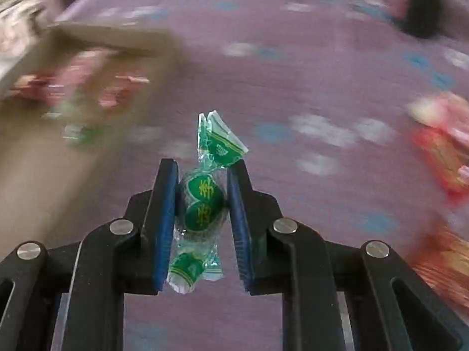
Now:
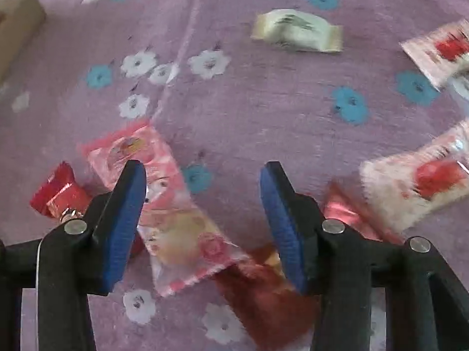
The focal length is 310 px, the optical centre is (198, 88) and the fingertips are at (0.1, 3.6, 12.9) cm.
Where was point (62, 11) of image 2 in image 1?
[201, 59]
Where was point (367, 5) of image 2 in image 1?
out of view
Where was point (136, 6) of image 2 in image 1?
[288, 67]
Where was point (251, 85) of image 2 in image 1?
[413, 152]
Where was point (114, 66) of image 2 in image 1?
[285, 125]
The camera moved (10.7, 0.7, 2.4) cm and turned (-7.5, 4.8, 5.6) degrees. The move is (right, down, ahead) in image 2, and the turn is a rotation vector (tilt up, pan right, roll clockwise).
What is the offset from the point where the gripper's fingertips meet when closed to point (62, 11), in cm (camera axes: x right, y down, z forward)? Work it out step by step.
Match in image 1: (201, 59)
Lens distortion: too large to triangulate
Depth ≈ 27.5 cm
Right of the camera ≈ -13.4 cm
Down from the camera ≈ -7.5 cm
Offset = (right, down, depth) − fingertips = (-13.4, -7.5, 27.5) − (0.1, 3.6, 12.9) = (-13.5, -11.1, 14.6) cm
Would the fingertips close on that exact spot? no
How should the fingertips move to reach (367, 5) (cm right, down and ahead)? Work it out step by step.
Match in image 1: out of view, so can't triangulate
Depth ≈ 18.7 cm
Right of the camera ≈ 11.7 cm
Down from the camera ≈ -5.8 cm
Offset = (right, down, depth) − fingertips = (11.7, -5.8, 18.7) − (0.1, 3.6, 12.9) = (11.6, -9.4, 5.8) cm
Would the fingertips close on that exact spot? no
